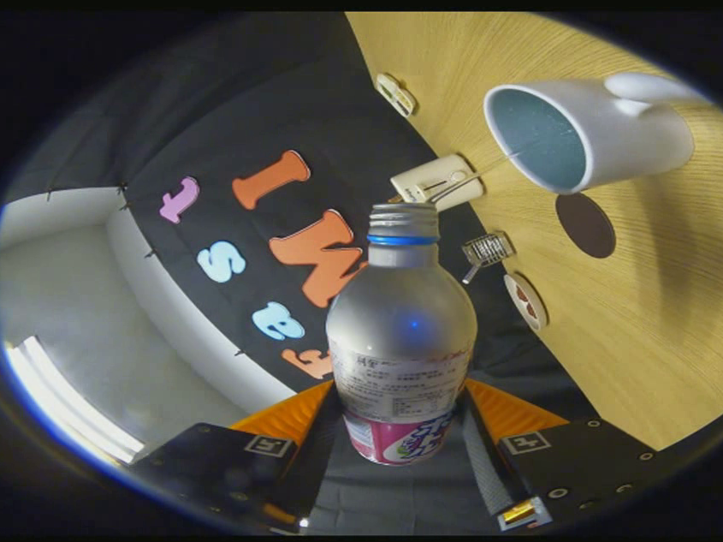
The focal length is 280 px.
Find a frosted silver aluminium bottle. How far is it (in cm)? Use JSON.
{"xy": [403, 322], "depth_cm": 9.1}
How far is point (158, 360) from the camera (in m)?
1.004
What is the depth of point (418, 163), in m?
0.729
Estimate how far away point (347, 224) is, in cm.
82.5
